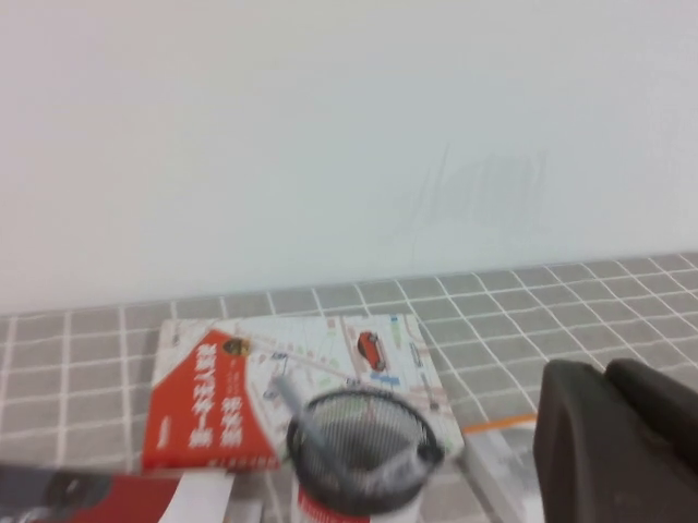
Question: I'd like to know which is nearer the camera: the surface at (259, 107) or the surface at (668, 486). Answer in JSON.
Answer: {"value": "surface at (668, 486)"}

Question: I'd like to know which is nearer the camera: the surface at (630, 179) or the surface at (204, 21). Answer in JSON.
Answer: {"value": "surface at (204, 21)"}

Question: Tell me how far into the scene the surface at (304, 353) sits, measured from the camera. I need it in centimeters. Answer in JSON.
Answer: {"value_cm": 60.4}

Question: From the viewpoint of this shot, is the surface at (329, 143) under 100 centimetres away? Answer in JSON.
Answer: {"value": true}

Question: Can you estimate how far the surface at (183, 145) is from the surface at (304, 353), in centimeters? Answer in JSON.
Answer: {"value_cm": 22.0}

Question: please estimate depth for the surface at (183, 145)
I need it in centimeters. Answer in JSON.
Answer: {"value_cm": 60.3}

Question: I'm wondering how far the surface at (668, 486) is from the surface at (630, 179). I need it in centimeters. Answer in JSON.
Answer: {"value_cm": 76.7}

